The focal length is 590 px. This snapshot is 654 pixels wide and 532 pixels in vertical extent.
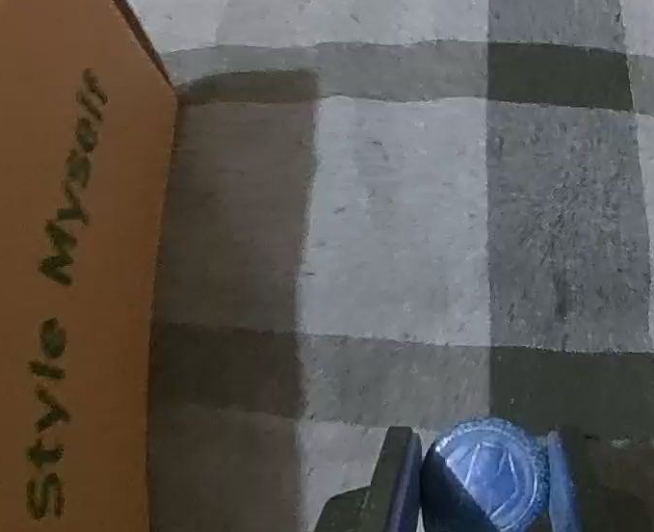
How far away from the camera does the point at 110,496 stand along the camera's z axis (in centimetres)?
16.9

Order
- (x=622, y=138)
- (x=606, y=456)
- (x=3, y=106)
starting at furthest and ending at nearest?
(x=622, y=138), (x=606, y=456), (x=3, y=106)

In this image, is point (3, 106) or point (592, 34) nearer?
point (3, 106)

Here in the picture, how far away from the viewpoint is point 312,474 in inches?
7.16

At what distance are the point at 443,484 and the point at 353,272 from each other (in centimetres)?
10.2

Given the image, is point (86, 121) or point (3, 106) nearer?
point (3, 106)

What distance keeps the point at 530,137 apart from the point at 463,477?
0.134 m

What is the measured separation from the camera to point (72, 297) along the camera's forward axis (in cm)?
16.4

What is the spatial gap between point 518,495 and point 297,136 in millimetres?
157

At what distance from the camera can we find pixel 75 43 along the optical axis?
0.530 ft

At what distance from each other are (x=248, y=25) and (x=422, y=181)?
0.111m

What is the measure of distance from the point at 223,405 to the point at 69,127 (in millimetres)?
102

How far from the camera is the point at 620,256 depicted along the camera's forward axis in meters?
0.176

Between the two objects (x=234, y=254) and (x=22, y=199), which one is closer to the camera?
(x=22, y=199)

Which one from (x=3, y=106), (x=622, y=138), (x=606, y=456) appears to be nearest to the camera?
(x=3, y=106)

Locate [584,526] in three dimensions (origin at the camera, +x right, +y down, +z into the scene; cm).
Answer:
(3.5, 3.7, 7.3)

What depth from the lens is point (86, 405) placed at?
0.543 feet

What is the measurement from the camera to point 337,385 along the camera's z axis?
18.8 centimetres

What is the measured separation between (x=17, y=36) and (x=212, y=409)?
13.1 centimetres

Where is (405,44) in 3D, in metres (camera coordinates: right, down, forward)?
(0.027, -0.086, 0.220)

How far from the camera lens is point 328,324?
195 millimetres

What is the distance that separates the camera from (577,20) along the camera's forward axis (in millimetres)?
205

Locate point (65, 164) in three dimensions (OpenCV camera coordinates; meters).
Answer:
(-0.079, -0.030, 0.162)
